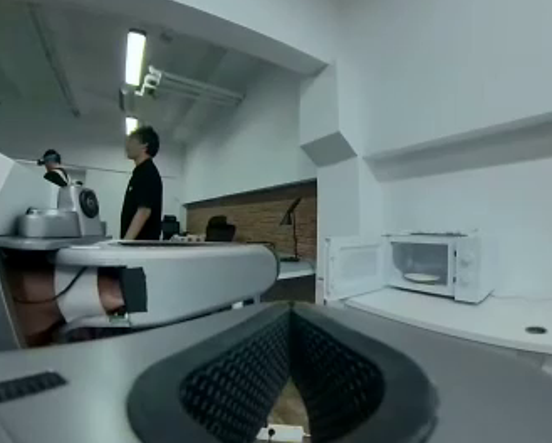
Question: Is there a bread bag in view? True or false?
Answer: false

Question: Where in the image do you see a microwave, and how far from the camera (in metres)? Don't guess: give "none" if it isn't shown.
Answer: (437, 262), 1.16 metres

